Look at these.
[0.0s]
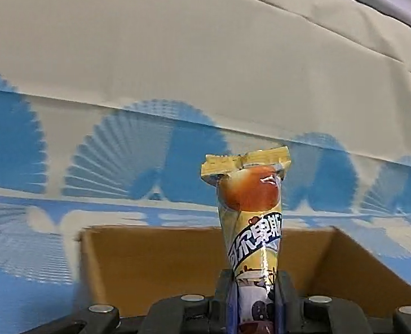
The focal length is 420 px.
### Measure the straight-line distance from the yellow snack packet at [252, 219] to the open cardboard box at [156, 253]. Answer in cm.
23.2 cm

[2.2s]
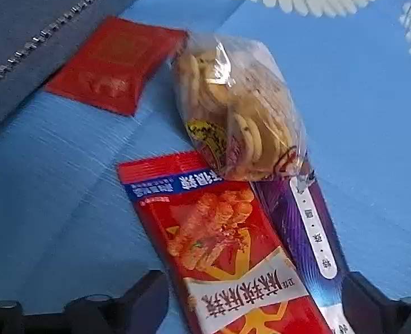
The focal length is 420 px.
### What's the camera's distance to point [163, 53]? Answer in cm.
24.1 cm

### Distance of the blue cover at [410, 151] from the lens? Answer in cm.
26.6 cm

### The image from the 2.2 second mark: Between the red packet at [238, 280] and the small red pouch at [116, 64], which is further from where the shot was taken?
the small red pouch

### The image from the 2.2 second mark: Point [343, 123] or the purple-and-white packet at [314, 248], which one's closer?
the purple-and-white packet at [314, 248]

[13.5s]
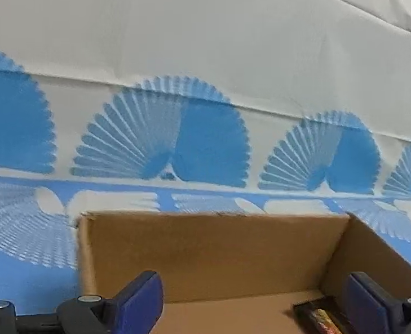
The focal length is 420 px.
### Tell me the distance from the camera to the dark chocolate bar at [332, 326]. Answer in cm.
37.0 cm

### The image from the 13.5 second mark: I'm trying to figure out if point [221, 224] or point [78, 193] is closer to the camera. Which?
point [221, 224]

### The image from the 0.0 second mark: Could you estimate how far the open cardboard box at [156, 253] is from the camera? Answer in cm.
36.5 cm

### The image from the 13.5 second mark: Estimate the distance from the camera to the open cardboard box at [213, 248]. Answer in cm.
37.4 cm

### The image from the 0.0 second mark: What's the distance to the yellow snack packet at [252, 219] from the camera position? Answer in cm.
14.9 cm

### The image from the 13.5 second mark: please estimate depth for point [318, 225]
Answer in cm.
40.6 cm

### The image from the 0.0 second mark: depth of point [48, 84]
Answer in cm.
51.9 cm

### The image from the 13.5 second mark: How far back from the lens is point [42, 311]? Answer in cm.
37.3 cm

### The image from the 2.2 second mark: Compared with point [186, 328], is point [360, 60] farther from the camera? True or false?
true

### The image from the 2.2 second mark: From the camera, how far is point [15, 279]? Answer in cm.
16.8 cm

